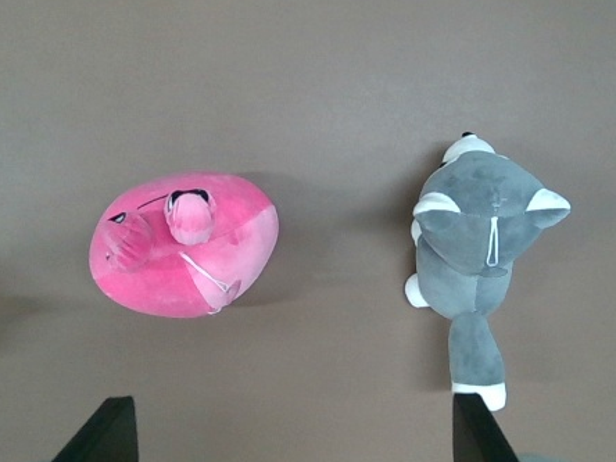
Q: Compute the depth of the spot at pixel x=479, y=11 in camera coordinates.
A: 59 cm.
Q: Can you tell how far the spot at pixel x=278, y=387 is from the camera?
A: 65 cm.
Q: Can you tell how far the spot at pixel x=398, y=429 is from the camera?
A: 65 cm.
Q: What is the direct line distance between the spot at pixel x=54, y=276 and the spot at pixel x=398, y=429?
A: 45 cm.
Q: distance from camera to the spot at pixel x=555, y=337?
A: 63 cm.
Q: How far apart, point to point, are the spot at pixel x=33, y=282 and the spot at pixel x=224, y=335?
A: 23 cm.
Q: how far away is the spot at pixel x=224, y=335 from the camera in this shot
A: 64 cm.
